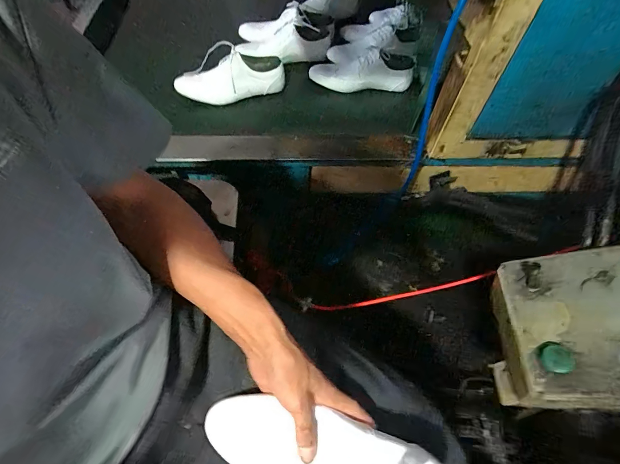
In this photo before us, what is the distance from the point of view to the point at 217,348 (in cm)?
43.3

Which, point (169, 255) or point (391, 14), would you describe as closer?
point (169, 255)

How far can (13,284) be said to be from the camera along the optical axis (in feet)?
0.805

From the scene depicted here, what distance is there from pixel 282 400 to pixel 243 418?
0.071 metres

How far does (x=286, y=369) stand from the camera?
371mm

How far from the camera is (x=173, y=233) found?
0.392 metres

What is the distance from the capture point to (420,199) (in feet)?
3.100

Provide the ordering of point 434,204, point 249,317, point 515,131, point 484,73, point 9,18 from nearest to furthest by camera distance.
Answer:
point 9,18 < point 249,317 < point 484,73 < point 515,131 < point 434,204

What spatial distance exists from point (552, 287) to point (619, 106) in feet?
1.502

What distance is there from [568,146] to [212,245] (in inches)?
34.97

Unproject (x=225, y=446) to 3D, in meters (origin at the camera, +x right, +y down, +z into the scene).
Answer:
(-0.099, 0.252, 0.396)

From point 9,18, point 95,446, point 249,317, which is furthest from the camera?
point 249,317

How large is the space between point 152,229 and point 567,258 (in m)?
0.659

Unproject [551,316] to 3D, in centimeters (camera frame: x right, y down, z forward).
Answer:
(40.4, 14.2, 56.7)

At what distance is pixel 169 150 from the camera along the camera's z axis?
0.862m

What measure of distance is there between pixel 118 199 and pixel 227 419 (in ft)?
0.938

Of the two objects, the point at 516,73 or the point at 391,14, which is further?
the point at 391,14

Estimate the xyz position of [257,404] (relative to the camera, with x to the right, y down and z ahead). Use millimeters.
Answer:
(-63, 207, 406)

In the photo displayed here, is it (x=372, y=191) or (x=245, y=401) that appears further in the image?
(x=372, y=191)

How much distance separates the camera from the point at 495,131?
0.768 m

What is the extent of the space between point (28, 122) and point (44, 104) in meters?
0.018

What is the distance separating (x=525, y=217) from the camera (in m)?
0.973

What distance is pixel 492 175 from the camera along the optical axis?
0.882m
